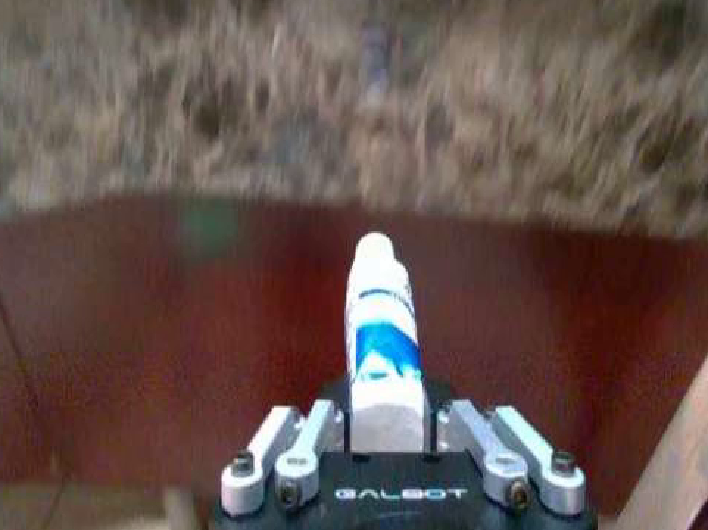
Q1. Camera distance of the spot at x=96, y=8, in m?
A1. 0.317 meters

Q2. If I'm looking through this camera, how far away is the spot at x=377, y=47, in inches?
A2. 13.3 inches

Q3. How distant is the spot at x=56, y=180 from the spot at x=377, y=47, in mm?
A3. 260 millimeters

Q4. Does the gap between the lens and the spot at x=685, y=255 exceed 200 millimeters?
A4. yes

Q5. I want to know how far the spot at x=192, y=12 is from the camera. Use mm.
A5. 323 millimeters

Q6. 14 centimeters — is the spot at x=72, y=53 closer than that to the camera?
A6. no

